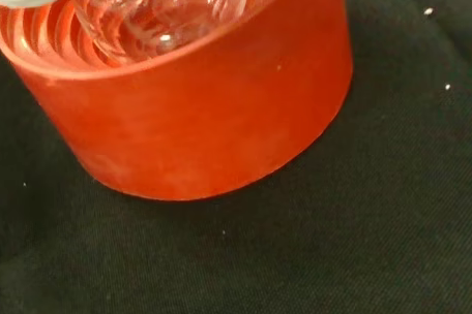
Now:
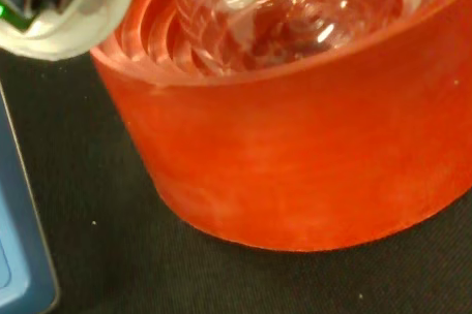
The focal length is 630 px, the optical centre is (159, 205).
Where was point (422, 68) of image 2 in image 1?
[247, 59]
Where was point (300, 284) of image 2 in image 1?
[181, 225]
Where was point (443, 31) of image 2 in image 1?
[258, 31]
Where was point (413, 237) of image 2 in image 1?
[266, 184]
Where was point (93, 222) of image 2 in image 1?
[24, 183]
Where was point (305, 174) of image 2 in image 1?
[173, 141]
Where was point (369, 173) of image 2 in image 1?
[220, 138]
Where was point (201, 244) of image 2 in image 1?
[108, 197]
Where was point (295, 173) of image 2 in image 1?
[165, 141]
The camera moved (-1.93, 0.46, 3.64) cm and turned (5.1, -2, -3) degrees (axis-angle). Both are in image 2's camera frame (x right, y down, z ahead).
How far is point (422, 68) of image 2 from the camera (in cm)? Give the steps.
Same point in image 1: (247, 59)
Lens distortion: small
With the camera's turn undone = (247, 59) rotated by (-5.1, 2, 3) degrees = (274, 122)
Shift in x = 274 - 422 = -148 px
Pixels from centre = 274 - 159 = 115 px
Depth = (focal length * move right - pixels from centre * move ahead) / shift = (630 * (-1.93) - 115 * 3.64) / (-148) = (-1215.9 - 418.6) / (-148) = -1634.5 / (-148) = 11.0 cm
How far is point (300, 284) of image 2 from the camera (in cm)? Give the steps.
Same point in image 1: (181, 225)
Lens distortion: small
With the camera's turn undone = (181, 225) rotated by (-5.1, 2, 3) degrees = (201, 283)
Shift in x = 201 - 300 = -99 px
Pixels from centre = 201 - 159 = 42 px
Depth = (focal length * move right - pixels from centre * move ahead) / shift = (630 * (-1.93) - 42 * 3.64) / (-99) = (-1215.9 - 152.88) / (-99) = -1368.78 / (-99) = 13.8 cm
